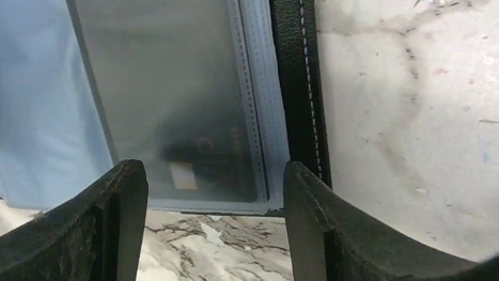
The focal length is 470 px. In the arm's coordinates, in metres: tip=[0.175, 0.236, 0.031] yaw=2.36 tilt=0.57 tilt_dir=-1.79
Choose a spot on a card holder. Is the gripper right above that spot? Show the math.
Card holder: pixel (275, 45)
Where the gripper would land: (223, 158)
Offset right in the image ≈ 0.016 m
Offset up in the image ≈ 0.040 m
Image right, in the arm's axes = (cos(yaw), sin(yaw)) = (cos(2.36), sin(2.36)) = (-0.710, 0.704)
Image up, in the arm's axes = (-sin(yaw), cos(yaw)) = (-0.704, -0.710)
Move = offset right × image right + offset up × image up = 0.016 × (-0.710, 0.704) + 0.040 × (-0.704, -0.710) = (-0.040, -0.017) m
Target = tip + move = (0.175, 0.236) + (-0.040, -0.017) = (0.135, 0.219) m
Distance to move = √((-0.040)² + (-0.017)²) = 0.043 m
Lined up (within 0.02 m)? 0.043 ≥ 0.02, so no
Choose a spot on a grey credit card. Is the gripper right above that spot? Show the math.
Grey credit card: pixel (152, 3)
Where the gripper would land: (223, 158)
Offset right in the image ≈ -0.021 m
Offset up in the image ≈ 0.051 m
Image right, in the arm's axes = (cos(yaw), sin(yaw)) = (cos(2.36), sin(2.36)) = (-0.710, 0.704)
Image up, in the arm's axes = (-sin(yaw), cos(yaw)) = (-0.704, -0.710)
Move = offset right × image right + offset up × image up = -0.021 × (-0.710, 0.704) + 0.051 × (-0.704, -0.710) = (-0.021, -0.051) m
Target = tip + move = (0.175, 0.236) + (-0.021, -0.051) = (0.154, 0.185) m
Distance to move = √((-0.021)² + (-0.051)²) = 0.055 m
Lined up (within 0.02 m)? 0.055 ≥ 0.02, so no
